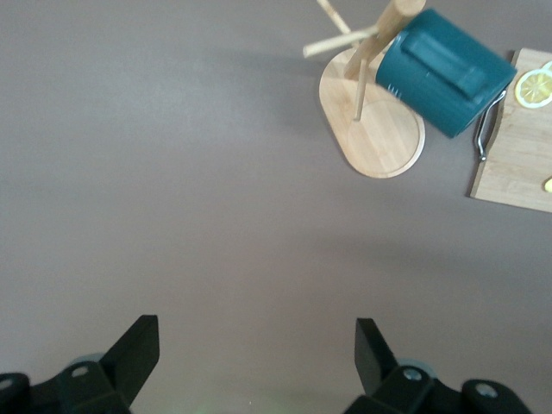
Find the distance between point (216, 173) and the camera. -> The camera is 587 mm from point (216, 173).
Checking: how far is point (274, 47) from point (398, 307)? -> The distance is about 508 mm.
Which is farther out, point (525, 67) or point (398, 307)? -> The more distant is point (398, 307).
